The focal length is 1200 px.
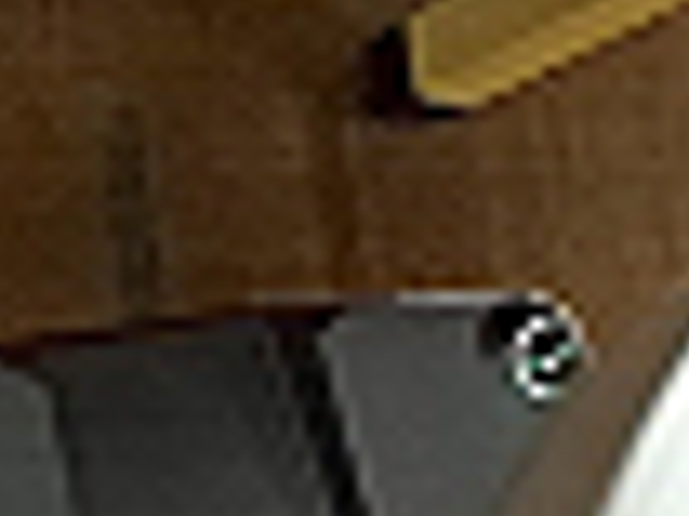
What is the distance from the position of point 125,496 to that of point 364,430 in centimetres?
16.2

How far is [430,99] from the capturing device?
3.755ft

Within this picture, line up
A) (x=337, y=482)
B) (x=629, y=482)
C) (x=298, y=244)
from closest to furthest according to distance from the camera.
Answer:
(x=629, y=482) → (x=337, y=482) → (x=298, y=244)

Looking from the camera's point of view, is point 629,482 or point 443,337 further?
point 443,337

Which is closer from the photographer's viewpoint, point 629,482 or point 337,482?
point 629,482

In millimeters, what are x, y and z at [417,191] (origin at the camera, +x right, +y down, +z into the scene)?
(70, -66, 1217)

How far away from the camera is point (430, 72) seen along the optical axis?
113.2cm

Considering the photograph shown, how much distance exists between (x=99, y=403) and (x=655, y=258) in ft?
2.753

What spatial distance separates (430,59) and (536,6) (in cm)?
12.3

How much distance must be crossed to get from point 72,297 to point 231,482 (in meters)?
0.289

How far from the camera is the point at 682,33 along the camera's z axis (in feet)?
4.918

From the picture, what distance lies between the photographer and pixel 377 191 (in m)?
1.188

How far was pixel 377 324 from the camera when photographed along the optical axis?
2.686 feet

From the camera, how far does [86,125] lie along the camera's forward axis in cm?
101.5

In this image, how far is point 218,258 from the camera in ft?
3.506

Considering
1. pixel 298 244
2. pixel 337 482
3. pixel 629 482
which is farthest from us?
pixel 298 244

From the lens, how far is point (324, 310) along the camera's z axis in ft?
2.696

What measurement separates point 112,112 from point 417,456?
16.72 inches

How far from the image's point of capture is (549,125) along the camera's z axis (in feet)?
4.411

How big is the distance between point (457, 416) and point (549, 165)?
56.2cm

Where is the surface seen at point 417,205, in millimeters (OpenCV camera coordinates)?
(70, -53, 1213)

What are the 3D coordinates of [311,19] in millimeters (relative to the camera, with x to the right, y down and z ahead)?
(-35, -233, 1175)
